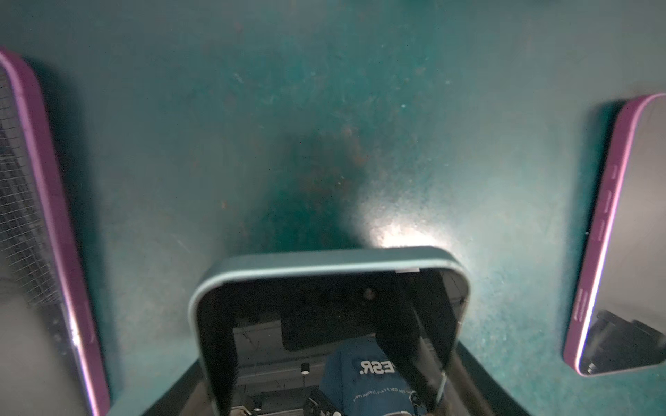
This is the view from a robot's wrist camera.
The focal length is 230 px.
L/R of the phone at 600,351 w.r.t. gripper: right
forward distance from the fingertips along the gripper's pointing direction to the phone at 600,351: 0.9 inches
